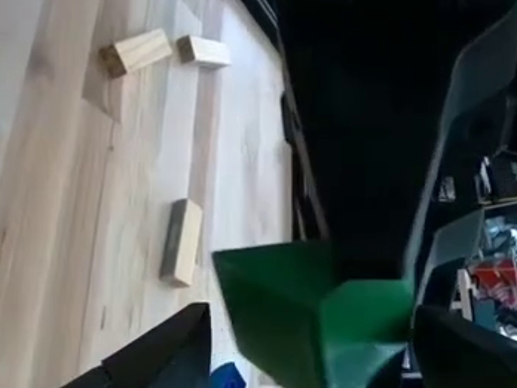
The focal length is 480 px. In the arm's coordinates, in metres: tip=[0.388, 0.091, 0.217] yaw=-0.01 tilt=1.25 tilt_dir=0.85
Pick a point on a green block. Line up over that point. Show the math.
Green block: pixel (314, 317)
Spot straight below the gripper: (326, 323)
Error right in the picture ≈ -0.022 m
Error up in the picture ≈ -0.005 m
Picture right, in the arm's axes = (cos(yaw), sin(yaw)) = (cos(-0.01), sin(-0.01)) = (1.000, -0.010)
Picture up, in the arm's axes = (-sin(yaw), cos(yaw)) = (0.010, 1.000)
Move = error right × picture right + error up × picture up = -0.022 × (1.000, -0.010) + (-0.005) × (0.010, 1.000) = (-0.022, -0.005) m
New position = tip + move = (0.388, 0.091) + (-0.022, -0.005) = (0.366, 0.086) m
Distance to move = √((-0.022)² + (-0.005)²) = 0.023 m
Lined up before the move (within 0.02 m)? 0.023 ≥ 0.02, so no
